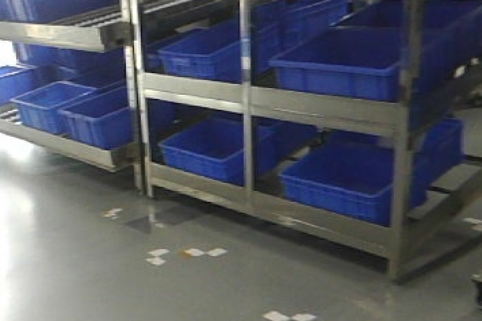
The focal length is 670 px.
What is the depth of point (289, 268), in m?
2.26
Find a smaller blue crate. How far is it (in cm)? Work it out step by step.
Location: (39, 107)
Opposite edges: (22, 123), (95, 92)
Apparent span = √((95 − 22)² + (123 − 92)²) = 79 px
Actual span ≈ 38.5 cm
Depth = focal length × actual span / apparent span = 670 × 38.5 / 79 = 326.5 cm
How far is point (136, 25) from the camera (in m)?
2.56
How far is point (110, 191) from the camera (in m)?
3.05
